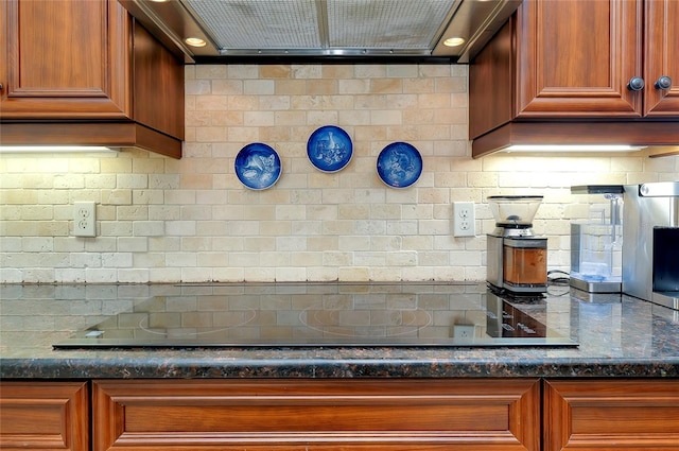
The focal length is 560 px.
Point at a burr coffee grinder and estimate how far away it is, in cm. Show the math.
Location: (516, 247)
Edges: (511, 195), (520, 295)
Size in pixels = sqrt((520 - 511)**2 + (295 - 195)**2) = 100 px
Actual size ~ 28.2 cm
Distance = focal length * actual size / size in pixels = 560 * 28.2 / 100 = 157.9 cm
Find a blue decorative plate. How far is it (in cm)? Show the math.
Location: (399, 165)
Edges: (392, 187), (406, 142)
Size in pixels = sqrt((406 - 392)**2 + (187 - 142)**2) = 47 px
Actual size ~ 14.6 cm
Distance = focal length * actual size / size in pixels = 560 * 14.6 / 47 = 174.0 cm
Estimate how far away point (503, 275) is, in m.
1.584
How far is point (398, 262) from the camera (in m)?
1.742
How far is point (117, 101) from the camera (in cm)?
139.0
